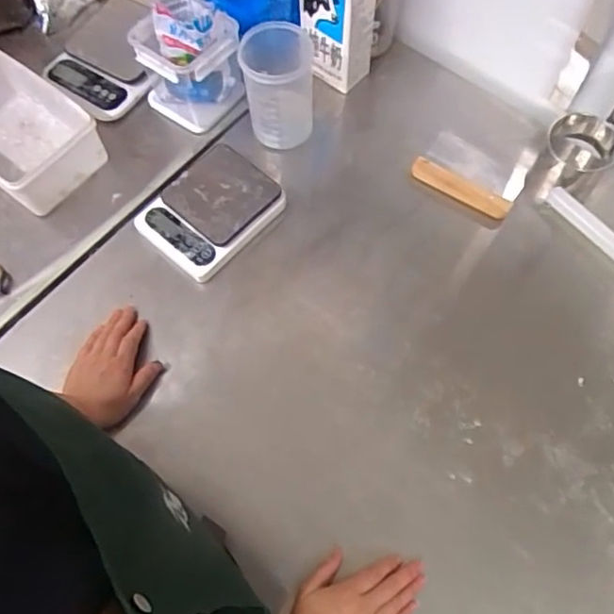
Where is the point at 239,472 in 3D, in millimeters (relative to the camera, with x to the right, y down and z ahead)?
(-81, 199, 671)

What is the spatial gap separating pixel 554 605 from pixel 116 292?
65.5 cm

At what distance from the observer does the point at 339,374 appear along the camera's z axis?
71.7 centimetres

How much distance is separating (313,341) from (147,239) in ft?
0.887

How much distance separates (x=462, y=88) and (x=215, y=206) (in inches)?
17.20

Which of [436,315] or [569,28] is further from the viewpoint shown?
[569,28]

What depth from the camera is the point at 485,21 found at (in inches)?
35.21

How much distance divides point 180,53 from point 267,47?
117 mm

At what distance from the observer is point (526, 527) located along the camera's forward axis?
2.069 ft

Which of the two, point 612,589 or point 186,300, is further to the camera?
point 186,300

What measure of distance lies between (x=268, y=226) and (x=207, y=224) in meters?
0.085

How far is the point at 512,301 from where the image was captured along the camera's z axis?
0.761 m

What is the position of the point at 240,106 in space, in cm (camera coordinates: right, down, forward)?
(-9.8, -29.8, 89.4)

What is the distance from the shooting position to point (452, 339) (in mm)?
731

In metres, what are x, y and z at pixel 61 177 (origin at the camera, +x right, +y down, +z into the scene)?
(-0.331, -0.172, 0.805)

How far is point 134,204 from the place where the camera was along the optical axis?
2.698ft

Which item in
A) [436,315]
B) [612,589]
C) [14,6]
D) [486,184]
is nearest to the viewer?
[612,589]

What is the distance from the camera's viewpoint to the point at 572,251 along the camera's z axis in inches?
31.41

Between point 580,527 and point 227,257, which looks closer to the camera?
point 580,527

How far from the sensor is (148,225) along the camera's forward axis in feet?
2.614

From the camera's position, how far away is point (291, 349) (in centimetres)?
73.3

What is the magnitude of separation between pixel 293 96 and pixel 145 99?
8.73 inches

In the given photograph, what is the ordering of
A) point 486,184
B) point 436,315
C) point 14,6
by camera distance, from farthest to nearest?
point 14,6 → point 486,184 → point 436,315
